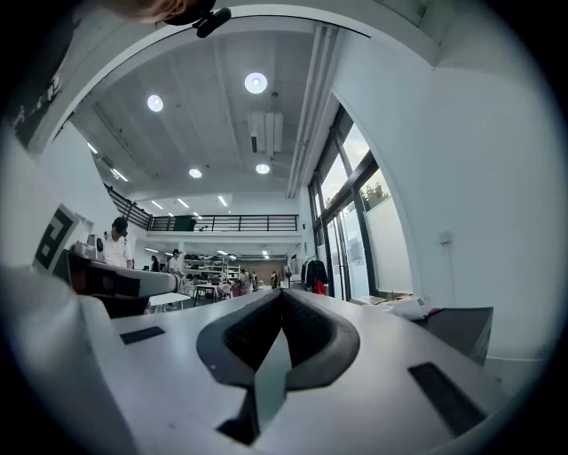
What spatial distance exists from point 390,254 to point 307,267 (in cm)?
214.4

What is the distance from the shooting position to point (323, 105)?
2.530 m

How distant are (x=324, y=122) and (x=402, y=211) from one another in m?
3.073

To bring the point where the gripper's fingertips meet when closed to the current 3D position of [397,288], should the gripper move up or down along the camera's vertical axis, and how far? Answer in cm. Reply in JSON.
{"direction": "down", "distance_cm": 76.2}

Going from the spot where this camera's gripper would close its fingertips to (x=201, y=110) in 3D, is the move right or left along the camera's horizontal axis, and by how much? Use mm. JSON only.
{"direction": "left", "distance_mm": 2615}

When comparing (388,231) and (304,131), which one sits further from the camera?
(304,131)

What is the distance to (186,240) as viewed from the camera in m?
5.071

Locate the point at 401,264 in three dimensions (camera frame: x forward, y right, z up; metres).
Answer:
(1.280, 1.441, -0.491)

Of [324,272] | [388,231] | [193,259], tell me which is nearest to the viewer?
[388,231]

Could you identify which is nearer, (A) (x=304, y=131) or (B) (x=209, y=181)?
(A) (x=304, y=131)

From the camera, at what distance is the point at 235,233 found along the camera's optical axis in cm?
533.6

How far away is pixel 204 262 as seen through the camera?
5139mm

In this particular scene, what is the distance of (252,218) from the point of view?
584.2 centimetres

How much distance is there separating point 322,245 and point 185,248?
5.999 metres

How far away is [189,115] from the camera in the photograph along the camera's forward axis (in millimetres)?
3272

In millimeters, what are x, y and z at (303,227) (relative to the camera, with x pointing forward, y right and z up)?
(4852, 746, -116)

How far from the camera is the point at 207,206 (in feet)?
23.854

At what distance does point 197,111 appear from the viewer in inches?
126.11

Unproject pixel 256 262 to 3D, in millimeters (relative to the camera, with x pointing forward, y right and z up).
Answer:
(6816, -1342, -2028)

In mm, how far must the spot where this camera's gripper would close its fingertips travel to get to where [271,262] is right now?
7043

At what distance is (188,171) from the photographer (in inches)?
224.64

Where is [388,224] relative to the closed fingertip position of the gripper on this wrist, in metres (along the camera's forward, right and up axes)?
(1.428, 1.424, 0.046)

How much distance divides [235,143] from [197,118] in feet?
5.422

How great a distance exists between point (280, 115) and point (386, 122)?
3136 millimetres

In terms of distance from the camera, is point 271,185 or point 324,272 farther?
point 271,185

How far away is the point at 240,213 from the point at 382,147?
5676 millimetres

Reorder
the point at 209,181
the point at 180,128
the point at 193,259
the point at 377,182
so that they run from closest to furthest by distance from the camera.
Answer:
the point at 377,182 < the point at 180,128 < the point at 193,259 < the point at 209,181
